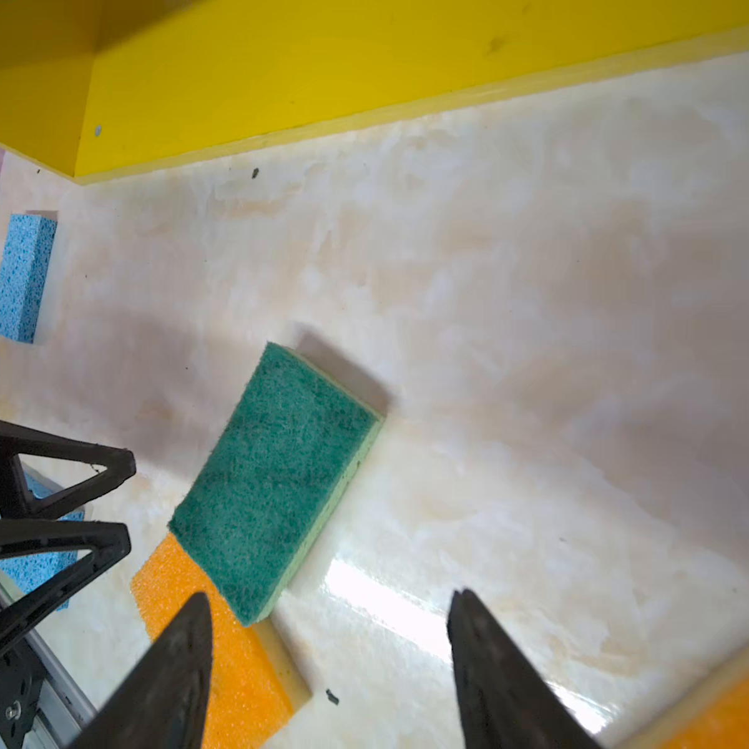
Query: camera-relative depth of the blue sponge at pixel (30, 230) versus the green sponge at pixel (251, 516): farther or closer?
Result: Farther
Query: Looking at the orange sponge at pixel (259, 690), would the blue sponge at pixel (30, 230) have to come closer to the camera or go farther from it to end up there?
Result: Closer
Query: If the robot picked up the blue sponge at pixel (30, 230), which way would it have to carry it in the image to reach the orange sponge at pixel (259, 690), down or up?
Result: Down
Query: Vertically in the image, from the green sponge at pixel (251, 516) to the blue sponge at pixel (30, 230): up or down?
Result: Up
